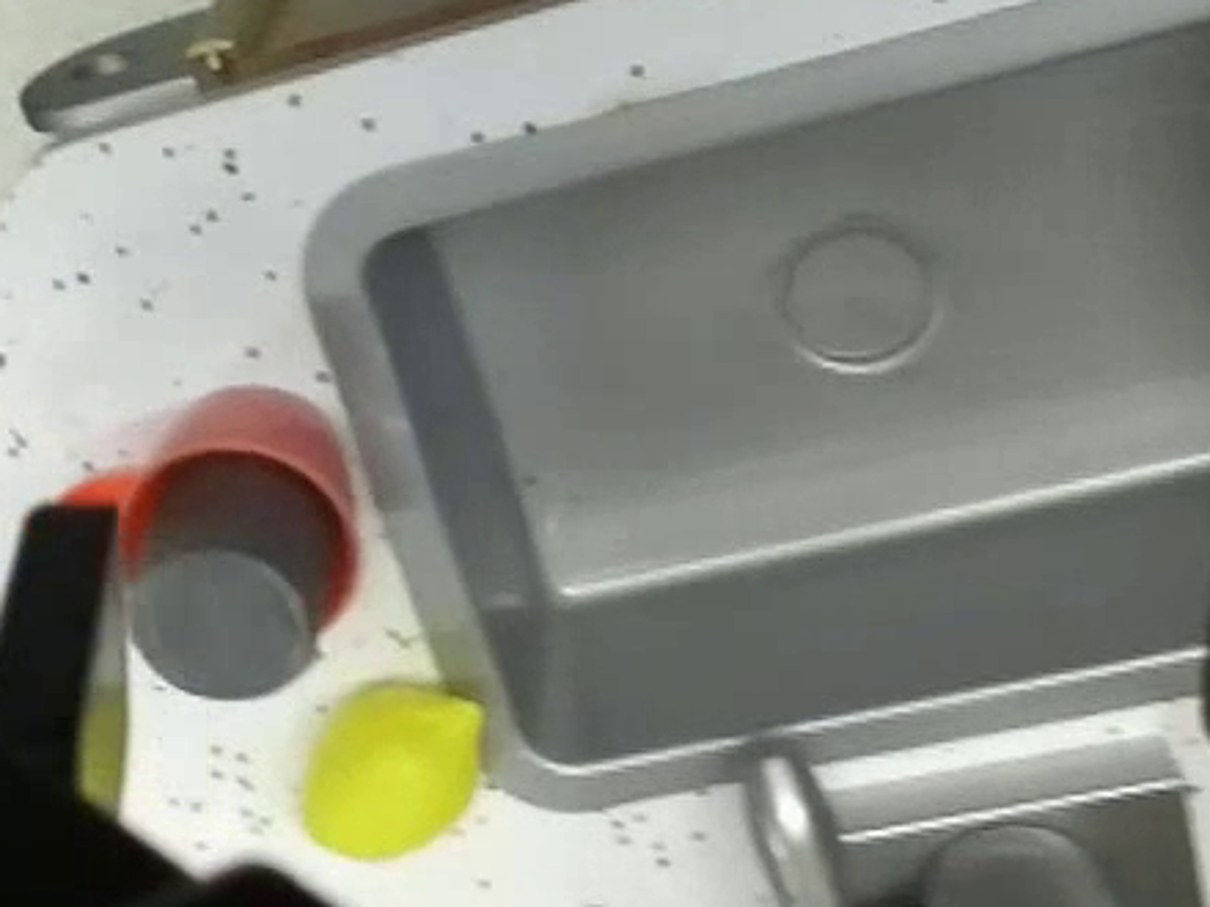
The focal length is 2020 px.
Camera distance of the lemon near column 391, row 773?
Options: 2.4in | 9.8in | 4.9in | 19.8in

19.8in

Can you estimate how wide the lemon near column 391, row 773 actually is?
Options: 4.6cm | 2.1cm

4.6cm

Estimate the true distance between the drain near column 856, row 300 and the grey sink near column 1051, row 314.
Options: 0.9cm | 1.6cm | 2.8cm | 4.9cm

4.9cm

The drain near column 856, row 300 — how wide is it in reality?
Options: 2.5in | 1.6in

1.6in

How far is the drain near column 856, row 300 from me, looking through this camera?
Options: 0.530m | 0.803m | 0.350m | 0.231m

0.530m

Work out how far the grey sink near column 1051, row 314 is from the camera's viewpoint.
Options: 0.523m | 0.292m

0.523m

